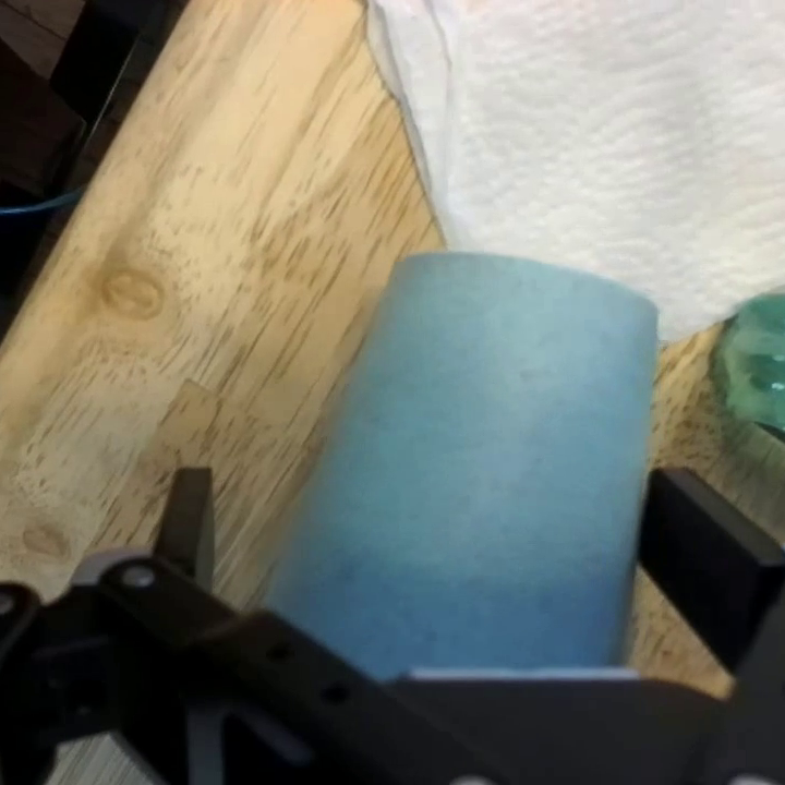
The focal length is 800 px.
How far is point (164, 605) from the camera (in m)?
0.108
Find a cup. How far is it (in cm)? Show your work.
Position in the image: (503, 424)
Opposite edges: (321, 455), (642, 488)
Size in the image = √((642 - 321)² + (488 - 455)²) = 323 px
True size ≈ 6.2 cm
Distance from the camera = focal length × true size / size in the image = 800 × 6.2 / 323 = 15.4 cm
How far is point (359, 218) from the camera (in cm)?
19.6
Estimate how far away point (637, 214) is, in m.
0.196
